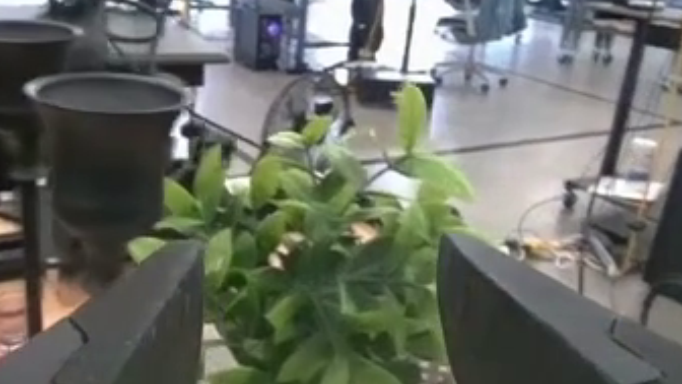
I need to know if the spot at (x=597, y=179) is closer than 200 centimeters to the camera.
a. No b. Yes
a
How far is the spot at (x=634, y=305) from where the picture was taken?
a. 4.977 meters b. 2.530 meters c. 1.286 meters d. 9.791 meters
b
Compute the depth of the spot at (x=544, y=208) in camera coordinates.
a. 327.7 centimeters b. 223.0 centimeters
a
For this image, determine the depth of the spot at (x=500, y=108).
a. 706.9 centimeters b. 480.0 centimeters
b
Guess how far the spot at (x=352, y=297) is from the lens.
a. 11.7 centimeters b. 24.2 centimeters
b
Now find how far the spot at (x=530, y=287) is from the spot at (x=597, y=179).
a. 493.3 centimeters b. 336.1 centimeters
b
